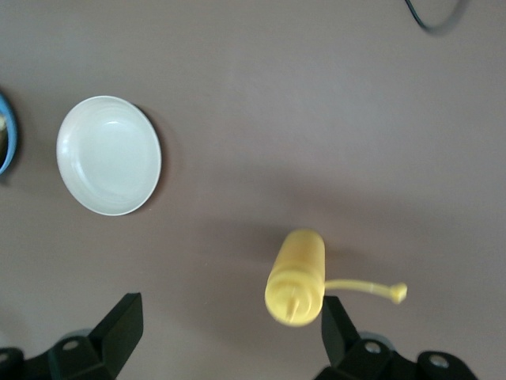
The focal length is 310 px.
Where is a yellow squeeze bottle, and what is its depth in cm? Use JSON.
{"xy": [296, 283], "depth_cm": 31.8}
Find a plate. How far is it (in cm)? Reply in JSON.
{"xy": [107, 144], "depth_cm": 52.3}
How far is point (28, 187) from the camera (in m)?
0.584
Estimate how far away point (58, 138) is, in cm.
51.9
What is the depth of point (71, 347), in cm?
10.4
